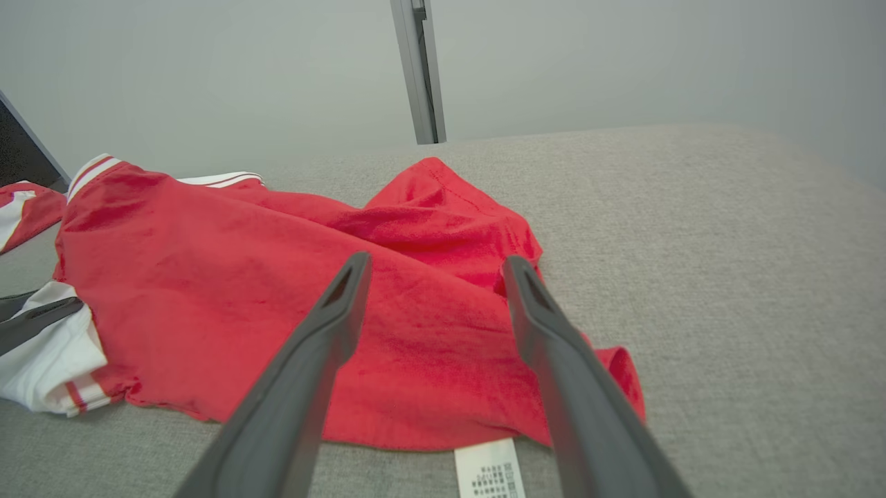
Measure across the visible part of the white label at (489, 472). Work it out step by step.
Physical size ≈ 2.5 cm
Endpoints: (457, 479), (519, 467)
Size in the image = √((519 - 457)² + (479 - 467)²) = 63 px
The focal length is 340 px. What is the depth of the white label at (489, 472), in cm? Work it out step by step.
Distance = focal length × physical size / size in the image = 340 × 2.5 / 63 = 13.5 cm
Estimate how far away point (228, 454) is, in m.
0.052
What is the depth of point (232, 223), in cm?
25.2
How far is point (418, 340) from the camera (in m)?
0.158
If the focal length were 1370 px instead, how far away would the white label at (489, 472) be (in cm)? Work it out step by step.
Distance = focal length × physical size / size in the image = 1370 × 2.5 / 63 = 54.4 cm
